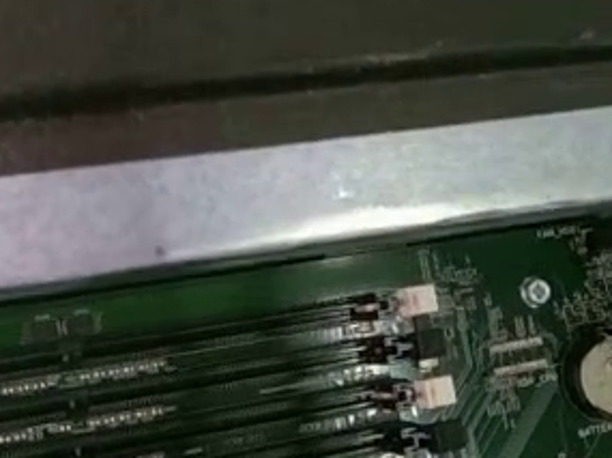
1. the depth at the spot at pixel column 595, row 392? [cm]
It's roughly 22.1 centimetres from the lens.
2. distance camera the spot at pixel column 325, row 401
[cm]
Close to 20.3 centimetres.
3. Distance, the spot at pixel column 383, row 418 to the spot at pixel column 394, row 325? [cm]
About 2.2 centimetres apart.
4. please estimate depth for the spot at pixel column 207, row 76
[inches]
The depth is 2.0 inches.
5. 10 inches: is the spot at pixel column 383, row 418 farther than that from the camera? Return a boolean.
False
